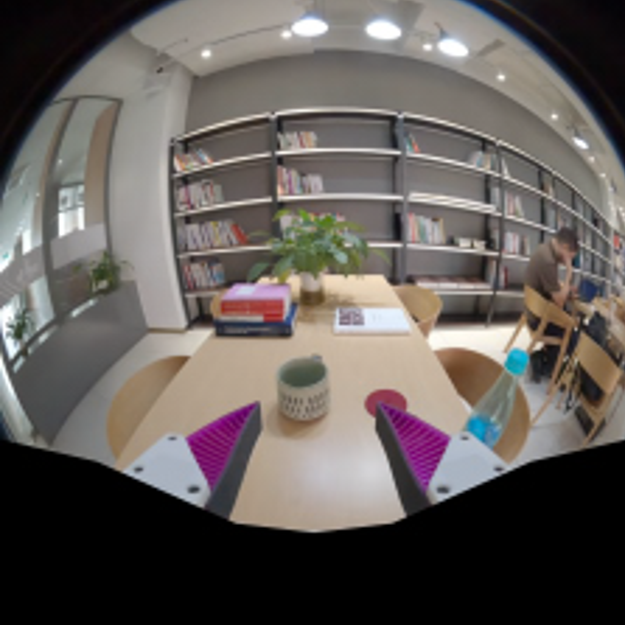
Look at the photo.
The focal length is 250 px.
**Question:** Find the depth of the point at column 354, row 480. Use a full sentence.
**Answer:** Along the camera's viewing axis, the point at column 354, row 480 is 11.9 in out.

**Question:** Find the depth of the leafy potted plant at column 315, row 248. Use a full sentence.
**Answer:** Along the camera's viewing axis, the leafy potted plant at column 315, row 248 is 30.4 in out.

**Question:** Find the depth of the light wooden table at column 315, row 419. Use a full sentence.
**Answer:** Along the camera's viewing axis, the light wooden table at column 315, row 419 is 17.0 in out.

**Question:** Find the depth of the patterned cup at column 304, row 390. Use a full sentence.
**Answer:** Along the camera's viewing axis, the patterned cup at column 304, row 390 is 15.3 in out.

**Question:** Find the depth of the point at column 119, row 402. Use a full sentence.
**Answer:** Along the camera's viewing axis, the point at column 119, row 402 is 18.2 in out.

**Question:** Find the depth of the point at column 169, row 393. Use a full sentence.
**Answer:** Along the camera's viewing axis, the point at column 169, row 393 is 19.1 in out.

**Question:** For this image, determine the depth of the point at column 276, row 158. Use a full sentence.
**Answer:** The point at column 276, row 158 is at a depth of 68.6 in.

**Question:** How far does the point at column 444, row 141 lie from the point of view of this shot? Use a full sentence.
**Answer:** The distance from the camera to the point at column 444, row 141 is 67.3 in.

